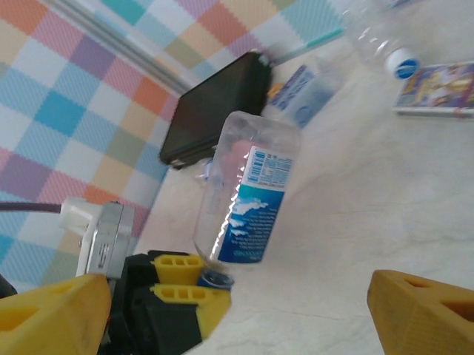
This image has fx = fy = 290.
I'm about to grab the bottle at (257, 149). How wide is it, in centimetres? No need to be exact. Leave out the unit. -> 6
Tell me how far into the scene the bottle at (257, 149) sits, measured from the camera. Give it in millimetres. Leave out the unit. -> 203
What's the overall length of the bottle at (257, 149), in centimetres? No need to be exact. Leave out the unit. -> 14
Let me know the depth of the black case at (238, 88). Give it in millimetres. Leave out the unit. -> 550
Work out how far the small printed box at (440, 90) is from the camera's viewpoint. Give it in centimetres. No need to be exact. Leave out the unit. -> 31
